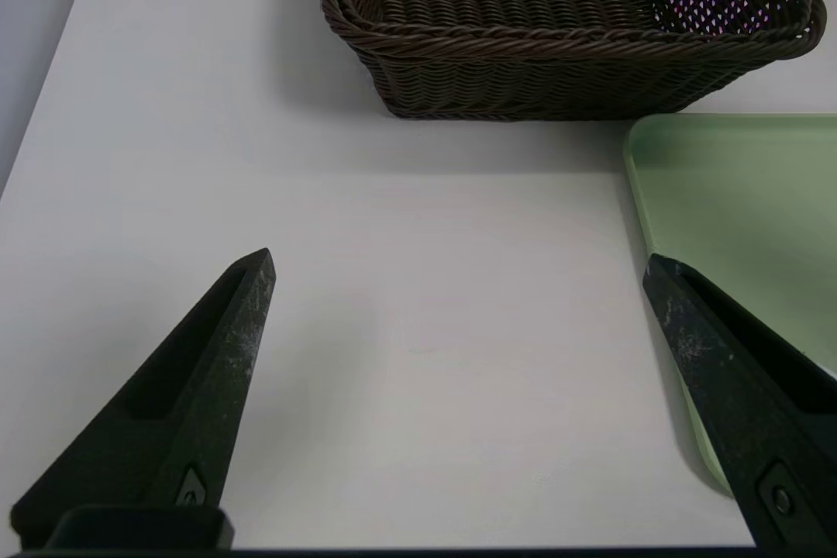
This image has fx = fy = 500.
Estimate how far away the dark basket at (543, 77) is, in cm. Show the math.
Real size ~ 24.4 cm
Opposite edges: (360, 60), (776, 60)
Size in pixels = 776 - 360 = 416 px
Depth = focal length * real size / size in pixels = 500 * 24.4 / 416 = 29.3 cm
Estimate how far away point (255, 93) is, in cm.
37.6
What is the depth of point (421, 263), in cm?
32.0
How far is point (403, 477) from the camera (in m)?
0.266
